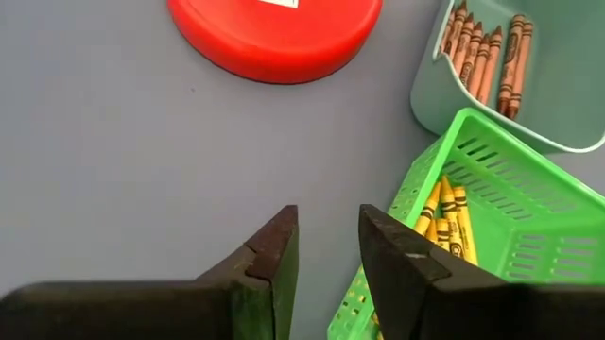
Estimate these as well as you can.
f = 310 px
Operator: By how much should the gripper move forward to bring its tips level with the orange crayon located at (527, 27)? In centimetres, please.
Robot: Still 17.1 cm.
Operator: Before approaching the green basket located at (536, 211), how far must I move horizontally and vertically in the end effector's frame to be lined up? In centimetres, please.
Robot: In the gripper's own frame, pointing the fingers straight at the green basket located at (536, 211) calls for a shift of 13.6 cm to the right and 3.5 cm down.
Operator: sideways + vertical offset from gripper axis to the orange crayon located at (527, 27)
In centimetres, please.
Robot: You'd go 16.8 cm to the right and 7.7 cm up.
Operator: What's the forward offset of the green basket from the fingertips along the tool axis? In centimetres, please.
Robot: Still 7.4 cm.
